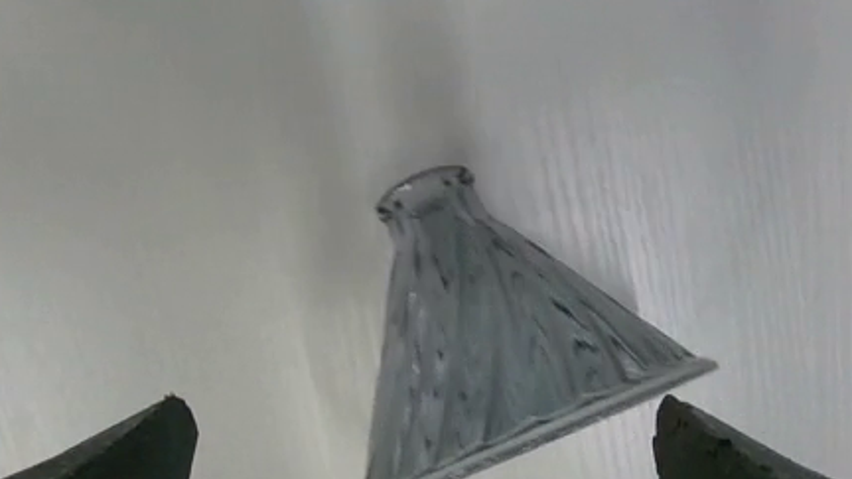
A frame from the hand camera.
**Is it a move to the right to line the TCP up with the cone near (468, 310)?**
Yep

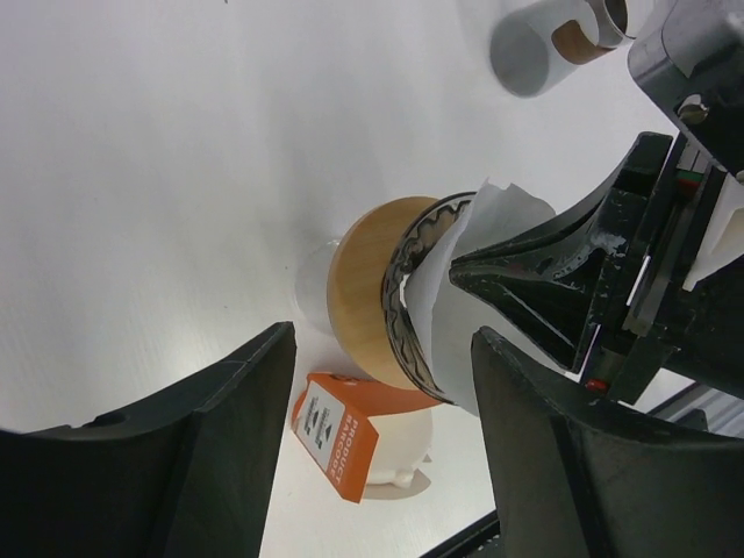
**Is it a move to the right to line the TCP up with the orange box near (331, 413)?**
Nope

